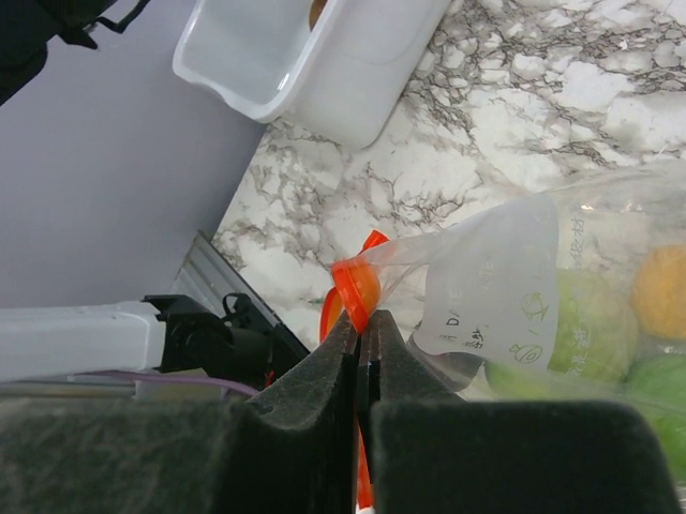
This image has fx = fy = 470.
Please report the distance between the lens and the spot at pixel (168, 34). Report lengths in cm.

63.9

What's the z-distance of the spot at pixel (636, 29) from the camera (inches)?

13.9

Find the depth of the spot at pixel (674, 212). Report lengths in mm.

291

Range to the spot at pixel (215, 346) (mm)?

501

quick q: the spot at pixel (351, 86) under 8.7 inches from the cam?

No.

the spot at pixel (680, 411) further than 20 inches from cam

No.

